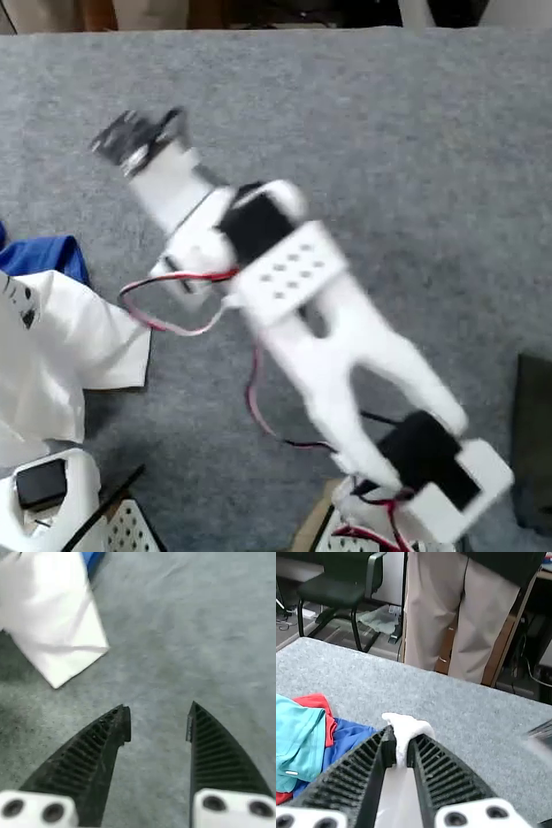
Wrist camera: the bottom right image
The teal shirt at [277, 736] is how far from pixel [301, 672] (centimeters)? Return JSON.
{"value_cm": 25.8}

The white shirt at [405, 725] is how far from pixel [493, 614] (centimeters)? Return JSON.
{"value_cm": 68.7}

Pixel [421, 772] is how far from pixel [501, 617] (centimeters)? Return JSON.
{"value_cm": 74.0}

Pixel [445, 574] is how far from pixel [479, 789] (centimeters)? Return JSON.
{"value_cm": 71.8}

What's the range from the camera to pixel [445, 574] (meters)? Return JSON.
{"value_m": 0.711}

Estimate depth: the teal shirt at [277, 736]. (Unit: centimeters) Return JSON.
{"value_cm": 38.5}

